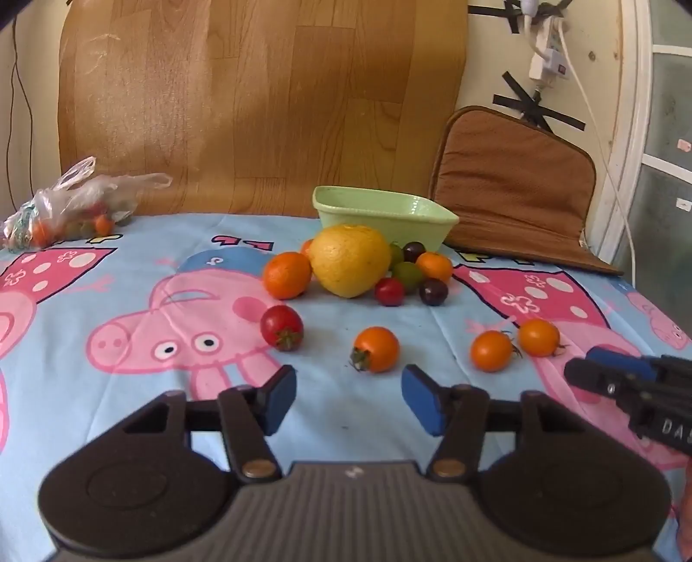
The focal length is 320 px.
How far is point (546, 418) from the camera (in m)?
0.074
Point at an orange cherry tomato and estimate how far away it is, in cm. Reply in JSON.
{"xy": [539, 336], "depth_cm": 22.1}
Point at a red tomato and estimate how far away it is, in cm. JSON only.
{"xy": [280, 323], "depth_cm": 19.9}
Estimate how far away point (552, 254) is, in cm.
42.1
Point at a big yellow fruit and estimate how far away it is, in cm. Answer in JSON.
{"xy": [349, 256], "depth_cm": 24.4}
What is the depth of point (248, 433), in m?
0.072
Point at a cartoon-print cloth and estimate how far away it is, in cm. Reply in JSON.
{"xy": [107, 324], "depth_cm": 19.9}
